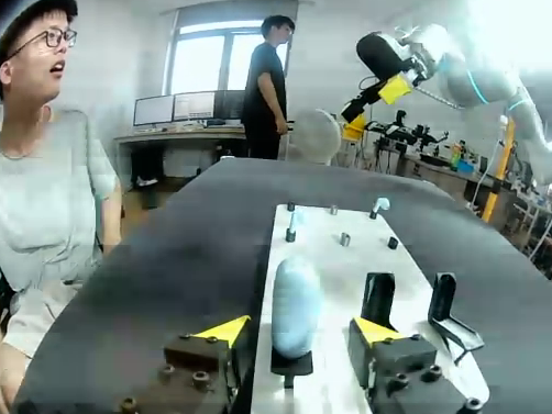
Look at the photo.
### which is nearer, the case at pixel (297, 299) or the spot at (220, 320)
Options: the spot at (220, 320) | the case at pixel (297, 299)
the case at pixel (297, 299)

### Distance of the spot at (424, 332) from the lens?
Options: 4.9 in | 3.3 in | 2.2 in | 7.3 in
4.9 in

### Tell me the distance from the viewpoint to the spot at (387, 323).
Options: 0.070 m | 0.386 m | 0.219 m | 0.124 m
0.124 m

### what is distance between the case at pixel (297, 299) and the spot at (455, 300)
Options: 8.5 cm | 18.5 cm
18.5 cm

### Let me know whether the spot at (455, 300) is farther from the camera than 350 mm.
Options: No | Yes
No

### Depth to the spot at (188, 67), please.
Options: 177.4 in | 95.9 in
95.9 in

